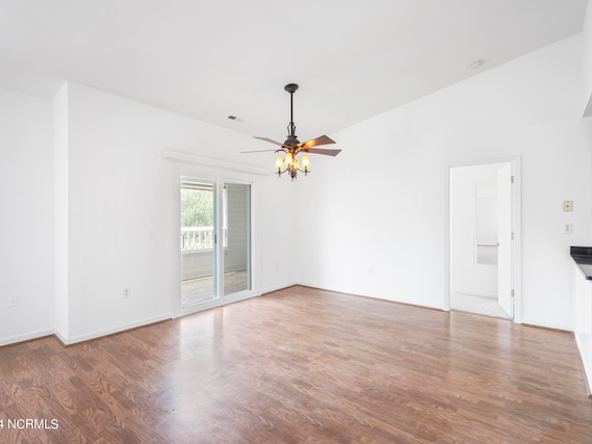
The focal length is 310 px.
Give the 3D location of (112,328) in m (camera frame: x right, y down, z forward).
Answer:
(-2.15, 1.25, 3.62)

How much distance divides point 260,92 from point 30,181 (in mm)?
2828

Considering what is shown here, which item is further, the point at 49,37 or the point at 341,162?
the point at 341,162

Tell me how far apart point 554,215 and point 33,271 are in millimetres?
6135

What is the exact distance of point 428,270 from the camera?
457cm

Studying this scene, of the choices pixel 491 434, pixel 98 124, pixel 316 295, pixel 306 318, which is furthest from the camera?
pixel 316 295

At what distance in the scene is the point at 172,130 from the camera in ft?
13.7

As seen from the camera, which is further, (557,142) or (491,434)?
(557,142)

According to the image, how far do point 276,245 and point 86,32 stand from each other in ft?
13.3

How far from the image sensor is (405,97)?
4516mm

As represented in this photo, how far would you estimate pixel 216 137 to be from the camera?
15.5 ft

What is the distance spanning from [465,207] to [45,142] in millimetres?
6249

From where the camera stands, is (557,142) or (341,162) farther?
(341,162)

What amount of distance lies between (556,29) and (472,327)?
11.5 feet

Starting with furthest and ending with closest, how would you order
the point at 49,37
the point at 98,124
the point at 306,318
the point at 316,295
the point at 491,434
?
the point at 316,295
the point at 306,318
the point at 98,124
the point at 49,37
the point at 491,434

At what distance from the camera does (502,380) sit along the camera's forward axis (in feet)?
8.42

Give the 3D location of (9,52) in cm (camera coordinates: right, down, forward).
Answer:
(-253, -150, 273)

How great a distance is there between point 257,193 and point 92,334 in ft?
10.1

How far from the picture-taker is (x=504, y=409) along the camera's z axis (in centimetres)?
217

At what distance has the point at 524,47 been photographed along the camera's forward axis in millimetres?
3577

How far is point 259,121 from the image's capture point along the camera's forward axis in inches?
187

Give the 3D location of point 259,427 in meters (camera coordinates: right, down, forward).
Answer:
(-0.24, 1.36, 2.01)

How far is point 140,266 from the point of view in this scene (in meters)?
3.87
